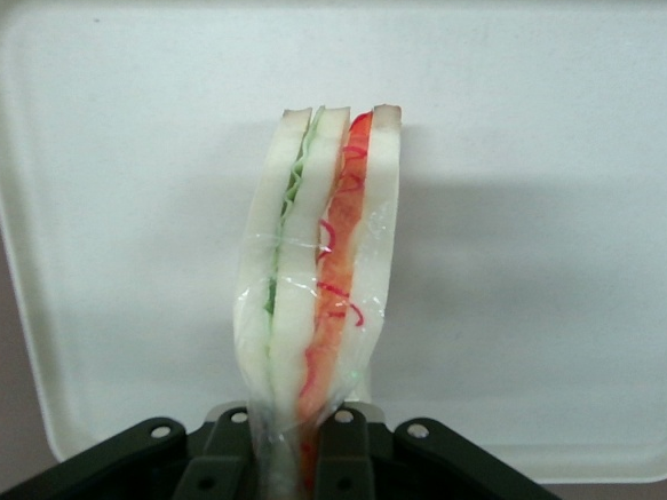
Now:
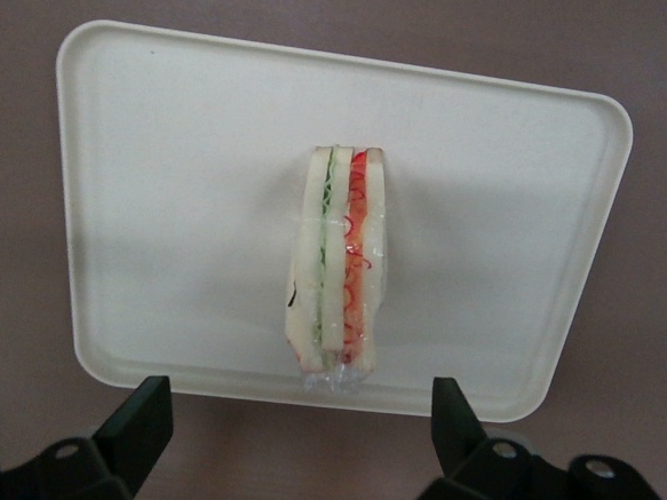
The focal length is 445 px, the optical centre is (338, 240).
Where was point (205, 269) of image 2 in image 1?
[210, 314]
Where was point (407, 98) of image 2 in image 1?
[465, 34]
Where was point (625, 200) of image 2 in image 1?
out of view
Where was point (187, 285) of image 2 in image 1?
[188, 338]
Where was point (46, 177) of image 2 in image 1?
out of view
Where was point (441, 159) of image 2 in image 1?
[522, 117]
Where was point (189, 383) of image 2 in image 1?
hidden
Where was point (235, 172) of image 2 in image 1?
[232, 174]
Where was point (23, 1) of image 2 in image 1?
out of view
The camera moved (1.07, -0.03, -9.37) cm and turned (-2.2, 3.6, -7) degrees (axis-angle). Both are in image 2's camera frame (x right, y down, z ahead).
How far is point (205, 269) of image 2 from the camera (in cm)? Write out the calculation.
In image 1: (210, 314)
Lens distortion: small
With the camera's turn undone = (210, 314) rotated by (2.2, -3.6, 7) degrees = (173, 280)
Disparity in x = 173 - 205 = -32 px
Pixels from centre = 173 - 338 = -165 px
Depth = (focal length × move right - pixels from centre × move ahead) / disparity = (445 × 1.07 - (-165) × (-9.37)) / (-32) = (476.15 - 1546.05) / (-32) = -1069.9 / (-32) = 33.4 cm
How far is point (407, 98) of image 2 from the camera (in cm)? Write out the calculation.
In image 1: (465, 34)
Lens distortion: small
With the camera's turn undone = (465, 34) rotated by (2.2, -3.6, 7) degrees = (462, 32)
Disparity in y = 32 - 98 = -66 px
Pixels from centre = 32 - 240 = -208 px
Depth = (focal length × move down - pixels from centre × move ahead) / disparity = (445 × (-0.03) - (-208) × (-9.37)) / (-66) = (-13.35 - 1948.96) / (-66) = -1962.31 / (-66) = 29.7 cm
